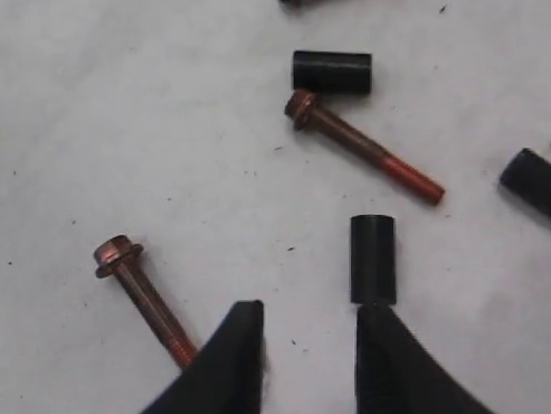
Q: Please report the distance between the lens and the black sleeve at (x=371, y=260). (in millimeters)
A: 207 millimeters.
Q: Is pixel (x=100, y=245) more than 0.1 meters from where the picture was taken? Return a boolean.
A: True
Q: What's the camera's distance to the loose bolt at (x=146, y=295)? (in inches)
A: 8.6 inches.
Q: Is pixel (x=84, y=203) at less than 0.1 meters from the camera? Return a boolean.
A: False
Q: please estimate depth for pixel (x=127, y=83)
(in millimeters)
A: 243 millimeters.
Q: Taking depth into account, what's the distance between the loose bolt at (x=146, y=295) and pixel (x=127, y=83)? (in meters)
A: 0.093 meters.
